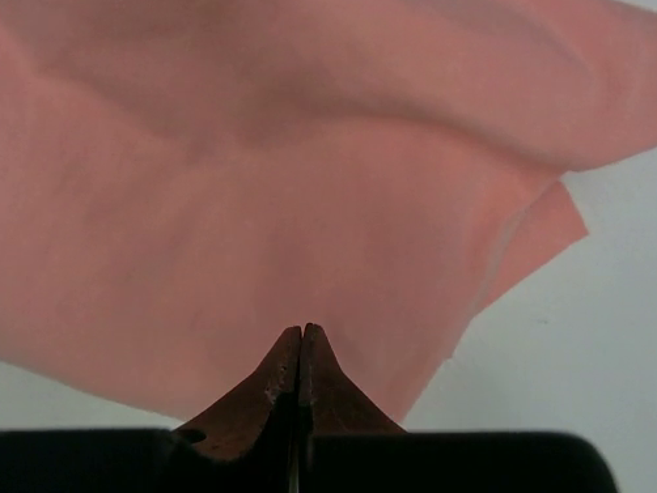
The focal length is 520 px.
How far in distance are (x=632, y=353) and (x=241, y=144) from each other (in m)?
0.205

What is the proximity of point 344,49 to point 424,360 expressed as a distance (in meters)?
0.118

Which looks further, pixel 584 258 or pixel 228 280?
pixel 584 258

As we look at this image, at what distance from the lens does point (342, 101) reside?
0.184 metres

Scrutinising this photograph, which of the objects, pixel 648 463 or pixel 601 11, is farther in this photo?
pixel 648 463

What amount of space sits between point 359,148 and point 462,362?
4.47 inches

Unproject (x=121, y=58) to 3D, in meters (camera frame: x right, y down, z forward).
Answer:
(-0.074, -0.067, 0.184)

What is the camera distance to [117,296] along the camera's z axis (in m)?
0.201

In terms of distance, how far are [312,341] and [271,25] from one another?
0.356 feet

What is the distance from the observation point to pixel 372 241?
19.5cm

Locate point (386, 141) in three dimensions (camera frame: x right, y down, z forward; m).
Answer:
(0.021, -0.038, 0.190)

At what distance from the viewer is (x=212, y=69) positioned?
0.184 meters

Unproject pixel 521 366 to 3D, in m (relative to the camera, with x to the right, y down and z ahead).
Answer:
(0.091, 0.057, 0.241)

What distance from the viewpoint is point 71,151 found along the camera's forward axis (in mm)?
194

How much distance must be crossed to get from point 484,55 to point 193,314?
0.465 ft

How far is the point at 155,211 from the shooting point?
0.647ft

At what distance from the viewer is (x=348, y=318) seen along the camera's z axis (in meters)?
0.197

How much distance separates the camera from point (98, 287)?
7.89 inches

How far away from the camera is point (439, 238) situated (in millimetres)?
192

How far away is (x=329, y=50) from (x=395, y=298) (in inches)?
3.58
